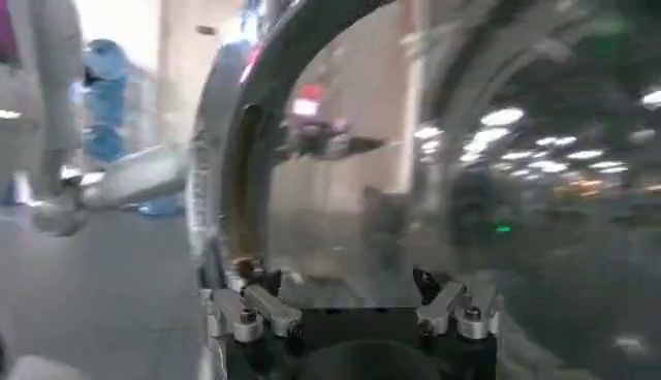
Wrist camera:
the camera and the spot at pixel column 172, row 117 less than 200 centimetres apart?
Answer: No.
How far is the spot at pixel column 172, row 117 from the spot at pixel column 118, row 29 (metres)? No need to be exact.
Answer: 0.87 metres.
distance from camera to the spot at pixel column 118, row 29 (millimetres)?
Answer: 2980 millimetres.
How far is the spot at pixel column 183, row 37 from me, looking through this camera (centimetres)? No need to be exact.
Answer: 309 centimetres.
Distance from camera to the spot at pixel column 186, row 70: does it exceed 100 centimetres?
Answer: Yes.
